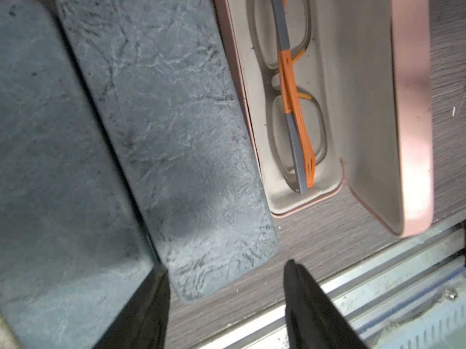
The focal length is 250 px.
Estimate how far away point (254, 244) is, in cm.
14.2
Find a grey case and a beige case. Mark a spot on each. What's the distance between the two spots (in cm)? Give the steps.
Grey case: pixel (137, 14), depth ≈ 11.0 cm
Beige case: pixel (371, 63), depth ≈ 11.7 cm
Difference in the image plane ≈ 10.7 cm
Depth difference = 11.7 - 11.0 = 0.7 cm
Straight-line distance = √(difference in the image plane² + depth difference²) = √(10.7² + 0.7²) = 10.7 cm
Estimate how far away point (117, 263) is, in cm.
11.9
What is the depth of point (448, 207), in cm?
24.8
